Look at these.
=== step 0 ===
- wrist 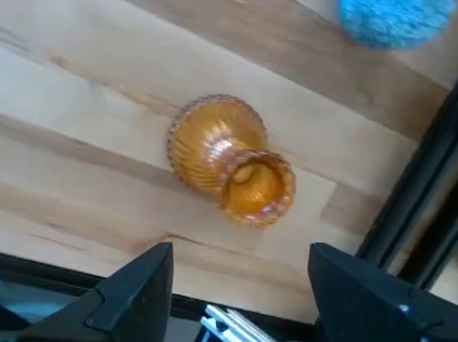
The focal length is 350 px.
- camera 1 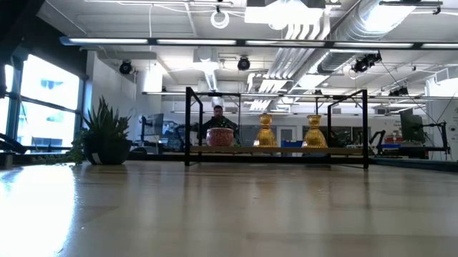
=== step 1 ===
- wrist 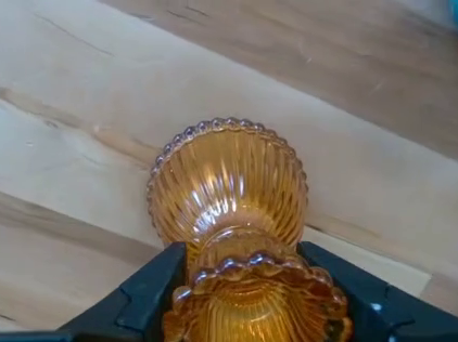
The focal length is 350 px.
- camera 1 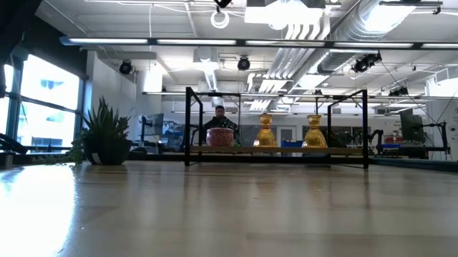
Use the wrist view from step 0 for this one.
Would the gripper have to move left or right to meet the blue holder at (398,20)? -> right
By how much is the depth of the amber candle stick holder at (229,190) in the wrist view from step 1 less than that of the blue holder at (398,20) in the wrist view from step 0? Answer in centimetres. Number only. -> 7.5
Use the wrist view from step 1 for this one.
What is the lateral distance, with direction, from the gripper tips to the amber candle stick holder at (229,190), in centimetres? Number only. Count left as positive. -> 0.5
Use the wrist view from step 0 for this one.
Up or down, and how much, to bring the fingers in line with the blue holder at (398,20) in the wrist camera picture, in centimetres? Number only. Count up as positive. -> 8.0
